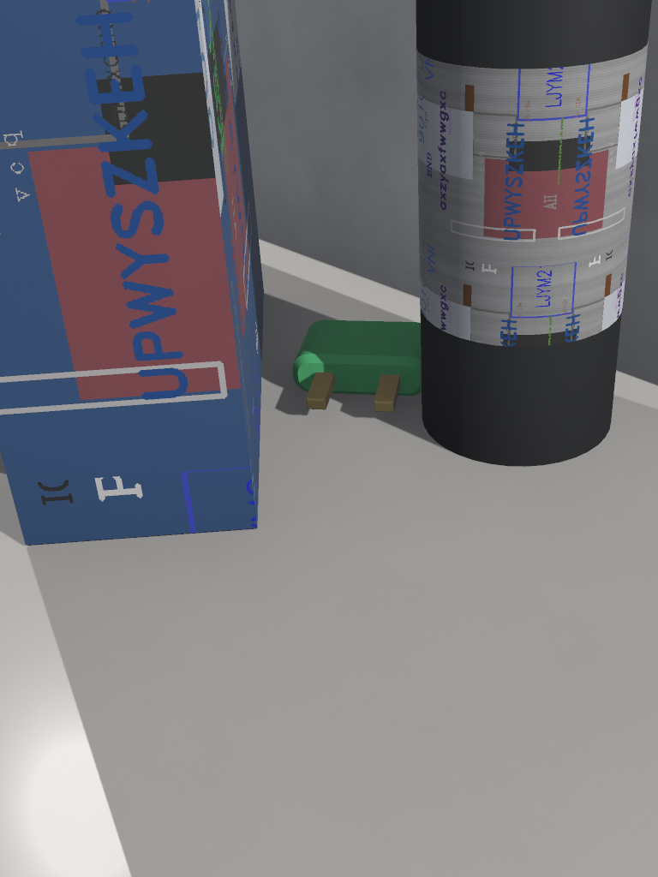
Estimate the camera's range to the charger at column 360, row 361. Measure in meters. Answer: 0.347
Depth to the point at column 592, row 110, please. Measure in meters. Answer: 0.259
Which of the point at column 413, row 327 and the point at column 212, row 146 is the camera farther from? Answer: point at column 413, row 327
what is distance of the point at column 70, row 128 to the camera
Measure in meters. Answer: 0.233
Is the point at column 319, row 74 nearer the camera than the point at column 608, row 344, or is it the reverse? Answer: point at column 608, row 344
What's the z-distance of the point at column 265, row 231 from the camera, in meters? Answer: 0.479
